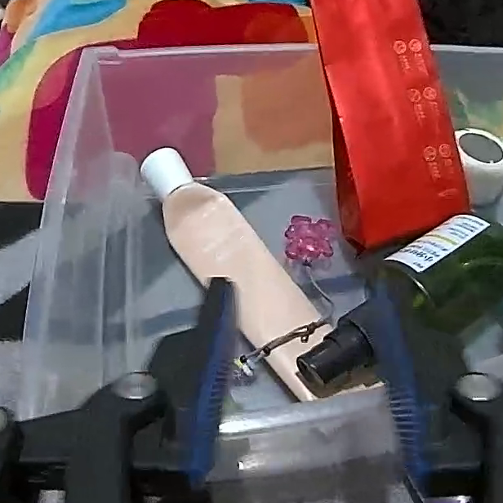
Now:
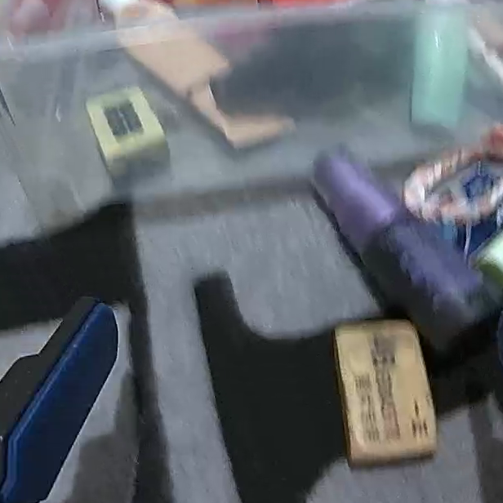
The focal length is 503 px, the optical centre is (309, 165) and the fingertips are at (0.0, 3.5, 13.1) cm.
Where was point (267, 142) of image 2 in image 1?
[357, 418]
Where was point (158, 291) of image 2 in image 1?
out of view
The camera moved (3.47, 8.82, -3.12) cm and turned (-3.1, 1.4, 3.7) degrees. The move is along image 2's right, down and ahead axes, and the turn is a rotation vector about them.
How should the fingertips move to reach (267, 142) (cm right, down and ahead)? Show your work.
Same point in image 1: (357, 418)
Lens distortion: too large to triangulate
Depth ≈ 17.8 cm
Right of the camera = (x - centre x) * depth / focal length = (267 - 309) * 17.8 / 503 = -1.5 cm
Down from the camera = (y - centre y) * depth / focal length = (142 - 165) * 17.8 / 503 = -0.8 cm
From the fingertips = (right, down, depth) - fingertips = (-1.5, -0.8, 17.8) - (0.0, 3.5, 13.1) = (-1.5, -4.3, 4.7) cm
Would closing now pinch that exact spot? no
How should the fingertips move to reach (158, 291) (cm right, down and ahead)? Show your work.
Same point in image 1: out of view, so can't triangulate
Depth ≈ 15.3 cm
Right of the camera ≈ -4.9 cm
Down from the camera ≈ 4.1 cm
From the fingertips = (right, down, depth) - fingertips = (-4.9, 4.1, 15.3) - (0.0, 3.5, 13.1) = (-4.9, 0.6, 2.2) cm
Would closing now pinch that exact spot? no
